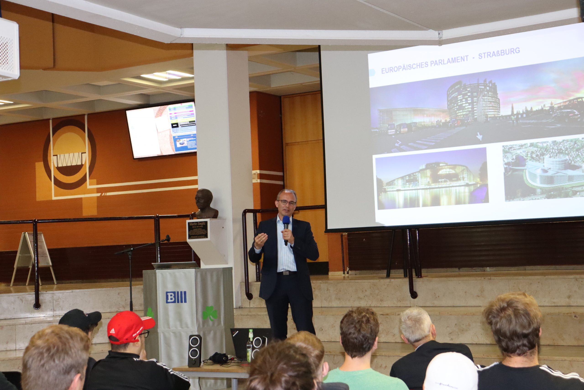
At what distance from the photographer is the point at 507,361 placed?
2.18 m

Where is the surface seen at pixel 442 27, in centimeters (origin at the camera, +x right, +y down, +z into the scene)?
(91, -101, 347)

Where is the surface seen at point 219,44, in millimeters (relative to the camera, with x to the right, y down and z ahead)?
(-833, -1725, 6637)

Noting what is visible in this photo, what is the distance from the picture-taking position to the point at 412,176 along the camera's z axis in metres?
5.05

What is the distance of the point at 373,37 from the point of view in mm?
3523

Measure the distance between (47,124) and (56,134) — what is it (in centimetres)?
29

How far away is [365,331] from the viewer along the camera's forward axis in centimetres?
243

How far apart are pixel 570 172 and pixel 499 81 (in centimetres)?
92

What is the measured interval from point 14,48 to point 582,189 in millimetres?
4132

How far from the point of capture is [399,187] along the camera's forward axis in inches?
201

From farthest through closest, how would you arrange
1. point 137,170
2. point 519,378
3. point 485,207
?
point 137,170 → point 485,207 → point 519,378

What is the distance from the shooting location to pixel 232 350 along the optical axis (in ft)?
17.9

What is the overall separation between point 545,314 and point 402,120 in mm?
1986

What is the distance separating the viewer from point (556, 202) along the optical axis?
4.52m

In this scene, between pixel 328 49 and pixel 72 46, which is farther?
pixel 72 46

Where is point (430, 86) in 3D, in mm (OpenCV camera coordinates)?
(1198, -944, 5008)

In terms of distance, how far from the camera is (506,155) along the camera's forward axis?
4707 millimetres

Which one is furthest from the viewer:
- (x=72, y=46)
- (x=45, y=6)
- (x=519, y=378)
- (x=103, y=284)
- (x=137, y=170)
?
(x=137, y=170)

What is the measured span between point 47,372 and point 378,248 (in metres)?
6.09

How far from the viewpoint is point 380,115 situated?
5.25m

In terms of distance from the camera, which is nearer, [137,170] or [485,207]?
[485,207]

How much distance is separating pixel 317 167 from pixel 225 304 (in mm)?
4466
